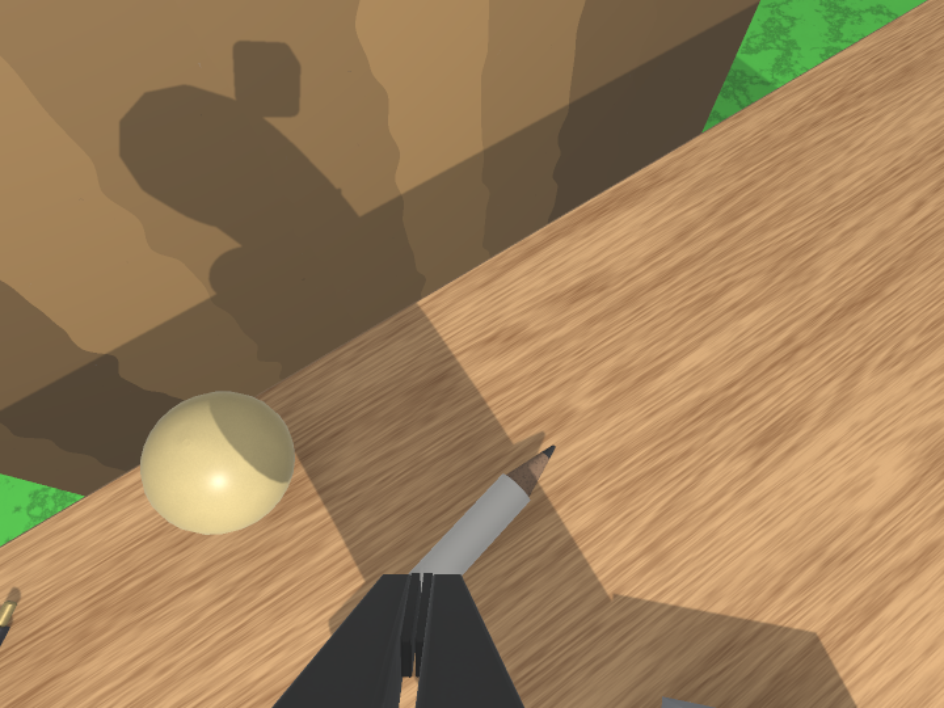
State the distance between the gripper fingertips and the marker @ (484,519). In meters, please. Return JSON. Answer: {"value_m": 0.147}
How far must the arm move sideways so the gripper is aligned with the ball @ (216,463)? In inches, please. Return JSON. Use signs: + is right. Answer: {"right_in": -3.8}
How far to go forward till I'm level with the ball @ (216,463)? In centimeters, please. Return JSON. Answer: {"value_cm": 11.3}
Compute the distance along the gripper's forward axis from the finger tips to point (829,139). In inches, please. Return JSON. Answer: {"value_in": 11.5}
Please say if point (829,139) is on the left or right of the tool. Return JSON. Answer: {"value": "right"}
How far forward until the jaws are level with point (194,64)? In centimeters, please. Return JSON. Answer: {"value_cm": 34.3}
